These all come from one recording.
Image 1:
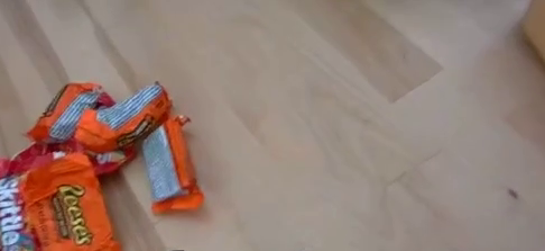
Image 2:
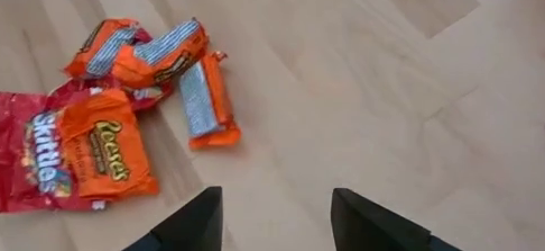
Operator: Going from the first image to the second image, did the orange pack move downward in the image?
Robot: no
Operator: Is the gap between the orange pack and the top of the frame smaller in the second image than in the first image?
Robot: yes
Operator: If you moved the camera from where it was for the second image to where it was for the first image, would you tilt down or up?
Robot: up
